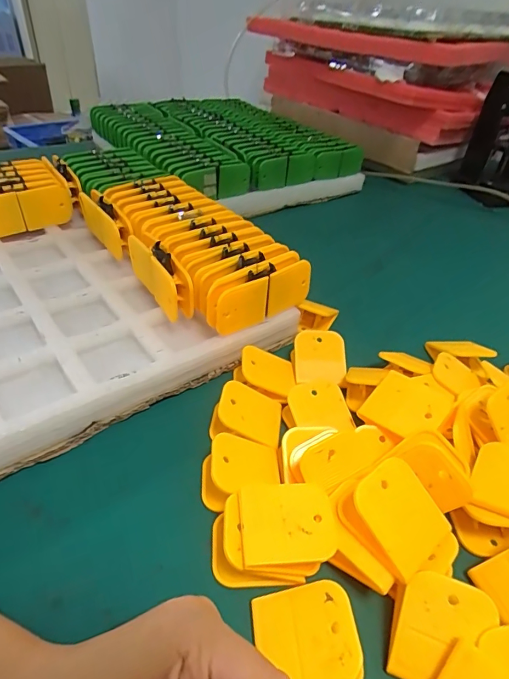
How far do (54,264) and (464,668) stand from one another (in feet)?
1.594

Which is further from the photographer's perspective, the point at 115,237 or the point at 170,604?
the point at 115,237

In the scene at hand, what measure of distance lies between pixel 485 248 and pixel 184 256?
53.6cm

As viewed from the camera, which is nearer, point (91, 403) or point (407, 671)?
point (407, 671)

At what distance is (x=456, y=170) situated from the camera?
2.761 ft

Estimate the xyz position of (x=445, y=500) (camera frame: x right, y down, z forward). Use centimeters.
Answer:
(12.2, 10.3, 27.0)

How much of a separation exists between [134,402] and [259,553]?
159 mm

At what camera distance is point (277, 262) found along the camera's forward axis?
40.3cm

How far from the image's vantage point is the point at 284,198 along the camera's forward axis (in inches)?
27.16

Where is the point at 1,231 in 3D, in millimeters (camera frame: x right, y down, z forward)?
(-296, -127, 496)

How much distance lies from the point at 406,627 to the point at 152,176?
1.730ft

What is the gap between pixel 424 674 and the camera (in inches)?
8.61

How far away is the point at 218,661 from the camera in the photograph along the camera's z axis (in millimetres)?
153

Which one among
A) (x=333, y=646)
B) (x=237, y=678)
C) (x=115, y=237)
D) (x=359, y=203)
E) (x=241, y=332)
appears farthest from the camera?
(x=359, y=203)

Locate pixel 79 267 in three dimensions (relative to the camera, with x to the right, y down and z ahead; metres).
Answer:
(-0.195, -0.080, 0.473)

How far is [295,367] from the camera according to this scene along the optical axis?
0.390 metres

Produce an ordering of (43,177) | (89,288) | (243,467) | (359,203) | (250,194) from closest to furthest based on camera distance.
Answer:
(243,467) < (89,288) < (43,177) < (250,194) < (359,203)

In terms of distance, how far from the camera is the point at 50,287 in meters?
0.463

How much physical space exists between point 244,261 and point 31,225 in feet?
0.971

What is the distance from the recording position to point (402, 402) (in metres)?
0.317

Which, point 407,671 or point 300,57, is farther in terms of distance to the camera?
point 300,57

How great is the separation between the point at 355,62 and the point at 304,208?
0.373 m

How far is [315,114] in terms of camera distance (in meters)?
0.935
